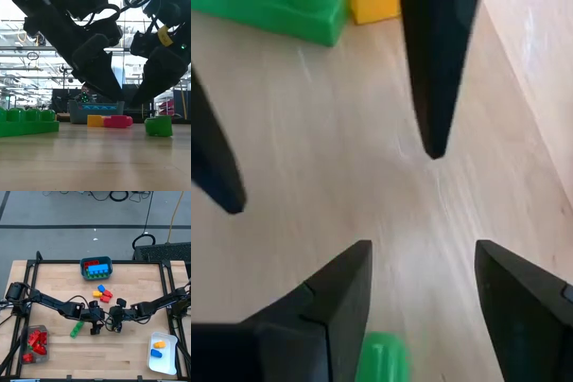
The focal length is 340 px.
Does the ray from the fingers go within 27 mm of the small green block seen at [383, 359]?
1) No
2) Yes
1) No
